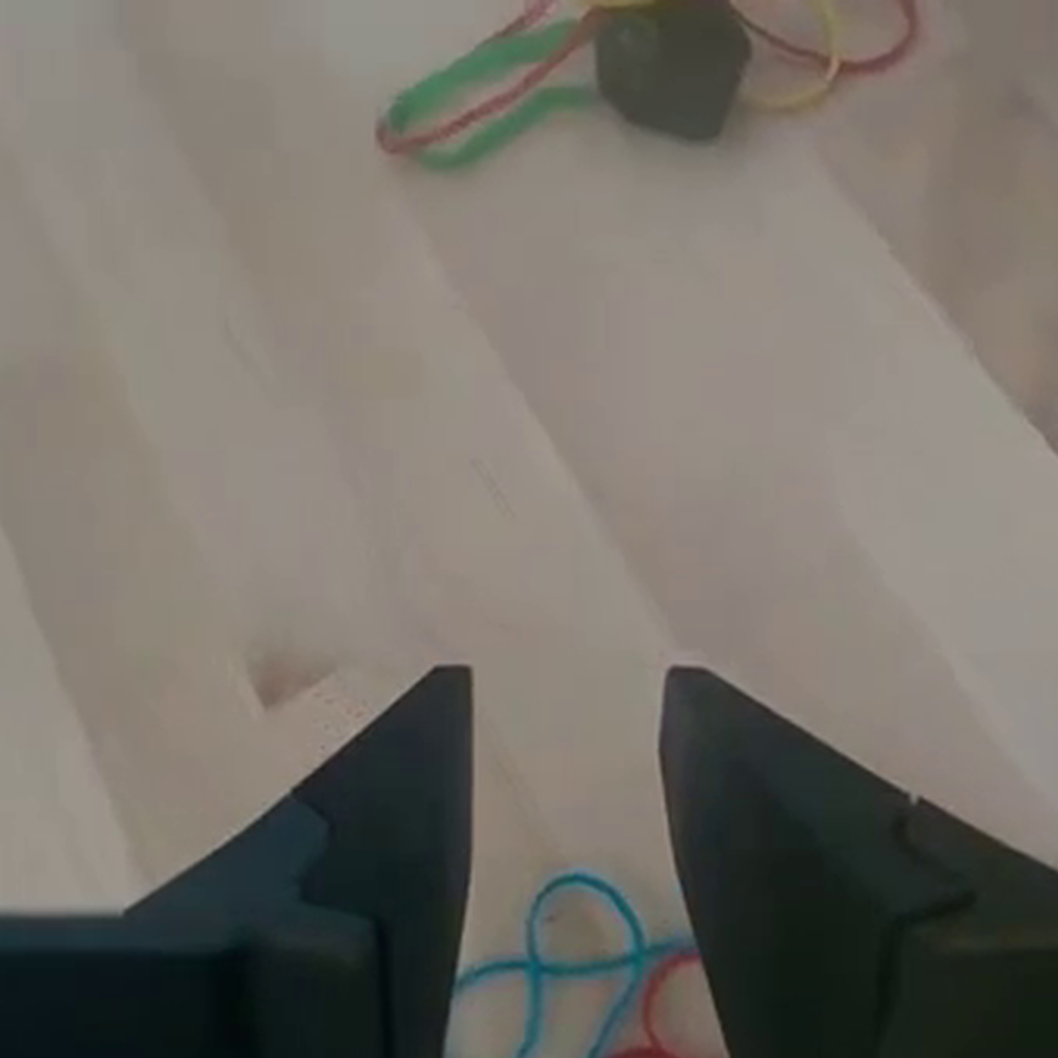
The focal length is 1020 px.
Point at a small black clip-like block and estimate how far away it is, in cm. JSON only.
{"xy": [672, 48], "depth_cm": 24.3}
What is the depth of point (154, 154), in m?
0.30
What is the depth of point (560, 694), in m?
0.24
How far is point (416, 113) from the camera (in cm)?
28.1
